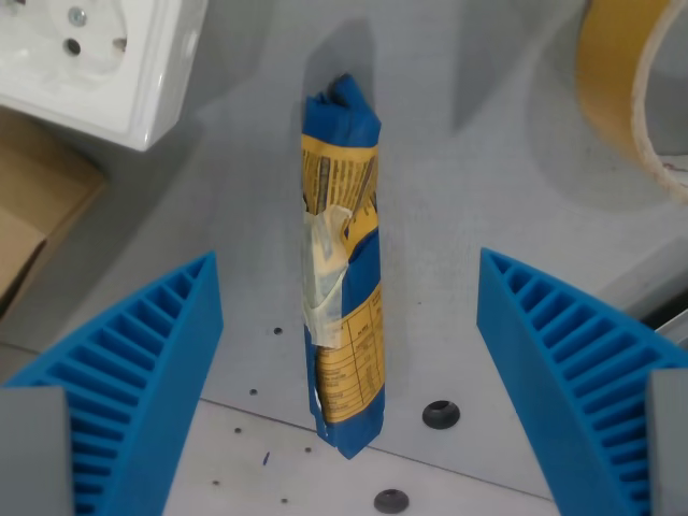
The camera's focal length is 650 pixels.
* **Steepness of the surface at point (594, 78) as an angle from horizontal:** 89°
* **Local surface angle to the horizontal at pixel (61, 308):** 0°
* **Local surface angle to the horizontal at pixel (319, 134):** 57°
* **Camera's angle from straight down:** 27°
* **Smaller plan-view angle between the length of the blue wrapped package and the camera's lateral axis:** 89°
